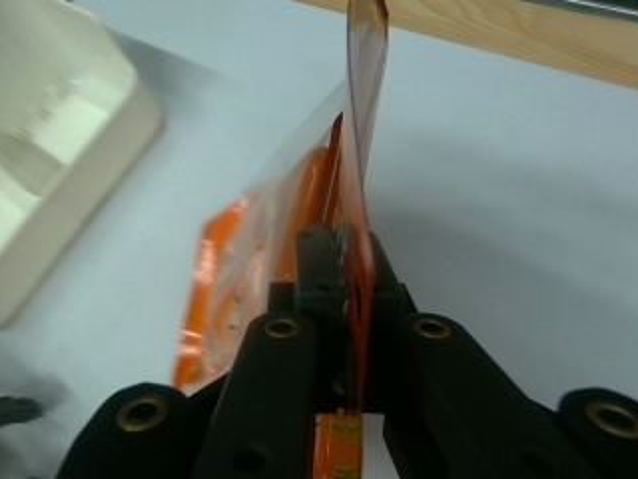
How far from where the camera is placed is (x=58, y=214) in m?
0.290

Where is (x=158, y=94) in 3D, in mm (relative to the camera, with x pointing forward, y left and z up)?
(358, 137, 123)

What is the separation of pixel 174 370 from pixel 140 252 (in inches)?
3.57

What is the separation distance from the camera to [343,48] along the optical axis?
1.089 ft

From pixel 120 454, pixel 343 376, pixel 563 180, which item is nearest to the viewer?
pixel 120 454

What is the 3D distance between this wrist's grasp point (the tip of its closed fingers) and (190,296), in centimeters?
19.4

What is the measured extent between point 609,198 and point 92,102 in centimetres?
39.4

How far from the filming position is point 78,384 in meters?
0.277

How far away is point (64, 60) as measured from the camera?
0.363m

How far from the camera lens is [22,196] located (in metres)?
0.348

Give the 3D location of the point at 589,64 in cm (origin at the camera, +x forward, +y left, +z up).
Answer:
(29.7, -17.7, 11.5)

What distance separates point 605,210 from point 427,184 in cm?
9.5

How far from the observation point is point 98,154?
0.294m

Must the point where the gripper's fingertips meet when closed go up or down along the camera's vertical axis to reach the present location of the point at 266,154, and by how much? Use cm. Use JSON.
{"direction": "up", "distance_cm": 6.8}

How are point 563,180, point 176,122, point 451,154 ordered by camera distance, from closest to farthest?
point 563,180 < point 451,154 < point 176,122

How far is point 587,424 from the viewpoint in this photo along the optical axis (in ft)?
0.185

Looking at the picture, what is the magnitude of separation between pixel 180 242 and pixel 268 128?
0.345 feet

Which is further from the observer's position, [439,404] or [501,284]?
[501,284]

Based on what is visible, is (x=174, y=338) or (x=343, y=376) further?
(x=174, y=338)

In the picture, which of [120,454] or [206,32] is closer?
[120,454]

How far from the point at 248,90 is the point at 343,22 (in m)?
0.092

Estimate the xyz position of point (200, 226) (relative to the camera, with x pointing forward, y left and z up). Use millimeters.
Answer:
(301, 84, 9)

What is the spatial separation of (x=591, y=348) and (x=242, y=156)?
241 millimetres

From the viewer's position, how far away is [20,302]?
301 millimetres

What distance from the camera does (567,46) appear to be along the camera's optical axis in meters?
0.307

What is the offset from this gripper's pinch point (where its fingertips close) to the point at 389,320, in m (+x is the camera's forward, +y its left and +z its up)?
(-0.032, -0.012, -0.008)

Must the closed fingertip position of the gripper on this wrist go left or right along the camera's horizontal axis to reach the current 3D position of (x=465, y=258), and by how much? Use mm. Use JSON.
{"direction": "right", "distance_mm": 82}
